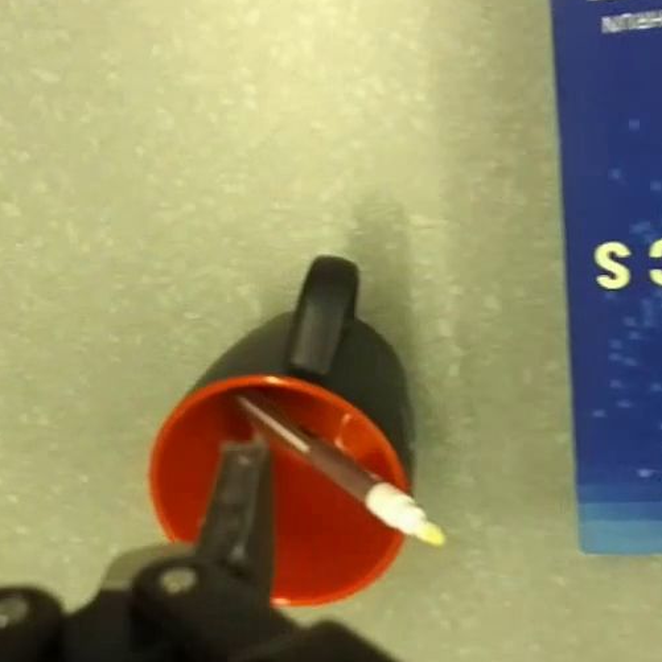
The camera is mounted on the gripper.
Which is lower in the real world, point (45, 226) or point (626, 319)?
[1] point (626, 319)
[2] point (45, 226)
2

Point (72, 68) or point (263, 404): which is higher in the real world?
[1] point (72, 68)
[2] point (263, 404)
2

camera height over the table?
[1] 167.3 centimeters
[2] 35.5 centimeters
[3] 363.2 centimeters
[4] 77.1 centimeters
2

